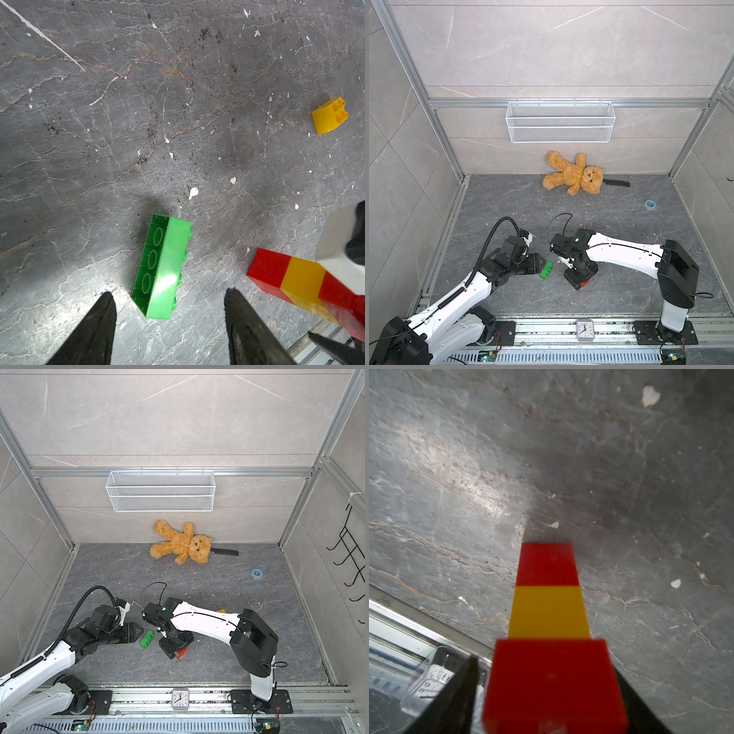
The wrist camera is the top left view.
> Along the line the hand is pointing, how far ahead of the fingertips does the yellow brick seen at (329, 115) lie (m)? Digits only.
0.235
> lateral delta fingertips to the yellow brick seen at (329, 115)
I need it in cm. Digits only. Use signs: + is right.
+21.3
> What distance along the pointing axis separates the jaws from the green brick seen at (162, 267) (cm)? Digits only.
4.4
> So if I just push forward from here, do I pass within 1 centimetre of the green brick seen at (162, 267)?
No
